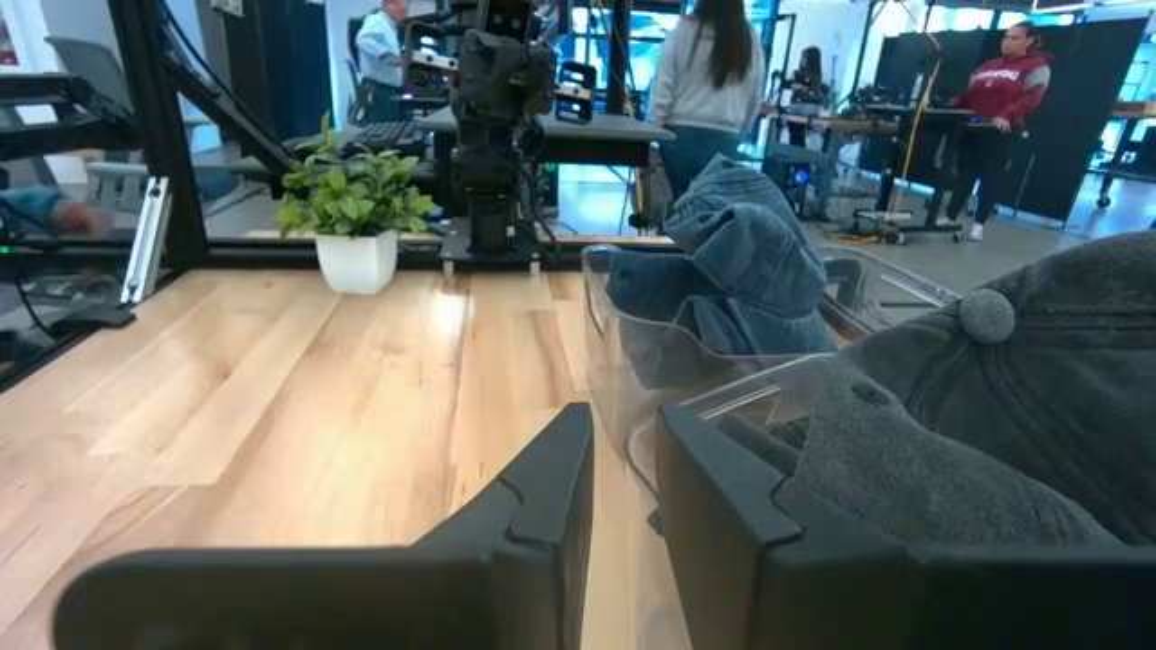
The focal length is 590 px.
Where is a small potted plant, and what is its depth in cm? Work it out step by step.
Pixel: (351, 201)
Endpoints: (320, 266), (381, 151)
Span in the image = sqrt((381 - 320)**2 + (266 - 151)**2) = 130 px
True span ~ 13.6 cm
Depth = focal length * true span / span in the image = 590 * 13.6 / 130 = 61.7 cm
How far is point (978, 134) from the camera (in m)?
3.618
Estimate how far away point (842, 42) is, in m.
4.105
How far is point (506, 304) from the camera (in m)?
0.636
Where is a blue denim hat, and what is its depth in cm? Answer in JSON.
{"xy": [736, 289], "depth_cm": 35.4}
